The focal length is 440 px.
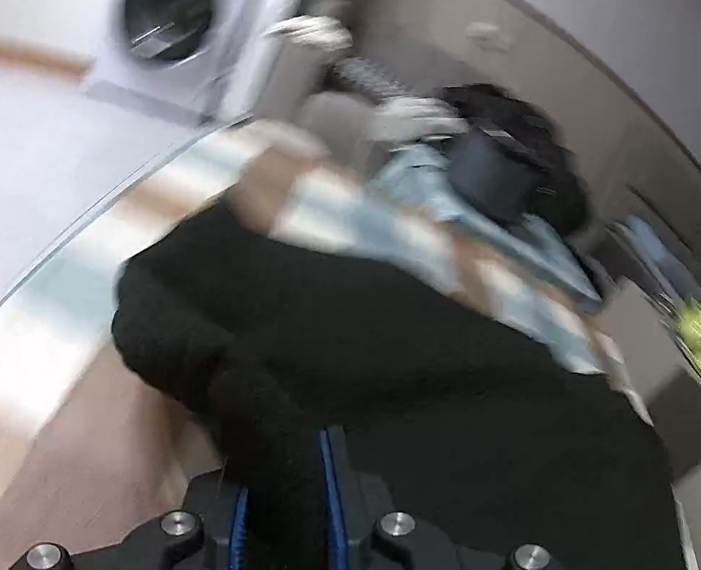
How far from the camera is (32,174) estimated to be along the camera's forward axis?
1.107m

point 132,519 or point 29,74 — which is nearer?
point 132,519

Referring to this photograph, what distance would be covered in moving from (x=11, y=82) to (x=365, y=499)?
8.031 feet

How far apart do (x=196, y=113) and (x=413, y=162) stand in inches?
44.10

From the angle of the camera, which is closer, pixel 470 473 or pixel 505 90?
pixel 470 473

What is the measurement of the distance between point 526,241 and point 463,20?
1.489 m

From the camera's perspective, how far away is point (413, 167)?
1322mm

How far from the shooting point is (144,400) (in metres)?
0.222

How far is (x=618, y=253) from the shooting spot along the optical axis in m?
2.370

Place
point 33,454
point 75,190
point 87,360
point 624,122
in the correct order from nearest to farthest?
1. point 33,454
2. point 87,360
3. point 75,190
4. point 624,122

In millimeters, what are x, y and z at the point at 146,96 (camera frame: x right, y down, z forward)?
(-930, -923, 1804)

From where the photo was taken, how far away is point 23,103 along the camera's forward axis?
1.424m

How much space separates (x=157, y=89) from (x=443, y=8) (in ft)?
5.052

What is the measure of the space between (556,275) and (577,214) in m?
0.804

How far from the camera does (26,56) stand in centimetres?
167.2

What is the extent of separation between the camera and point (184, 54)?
5.524 ft

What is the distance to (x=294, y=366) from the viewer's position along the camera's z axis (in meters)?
0.239

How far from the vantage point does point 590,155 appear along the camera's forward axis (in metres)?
2.460

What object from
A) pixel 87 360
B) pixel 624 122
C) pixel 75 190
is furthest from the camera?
pixel 624 122

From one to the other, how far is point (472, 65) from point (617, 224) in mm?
1343

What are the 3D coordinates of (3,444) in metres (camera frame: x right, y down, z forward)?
(-0.169, 0.077, 0.157)

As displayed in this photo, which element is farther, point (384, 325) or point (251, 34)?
point (251, 34)

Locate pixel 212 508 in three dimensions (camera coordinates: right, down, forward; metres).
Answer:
(-0.028, 0.046, 0.080)
